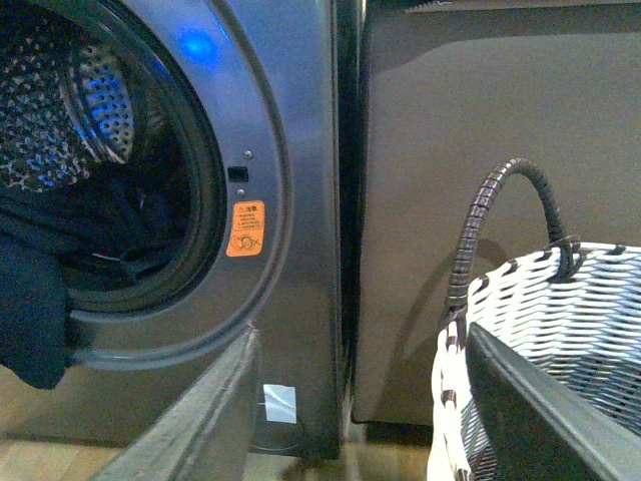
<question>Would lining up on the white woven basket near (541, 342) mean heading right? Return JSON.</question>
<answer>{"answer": true}</answer>
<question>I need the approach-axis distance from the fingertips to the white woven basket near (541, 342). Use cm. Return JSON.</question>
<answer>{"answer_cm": 19.4}</answer>
